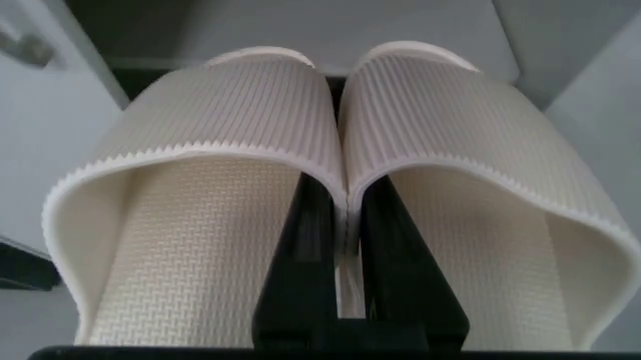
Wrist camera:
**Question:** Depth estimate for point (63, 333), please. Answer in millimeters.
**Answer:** 638

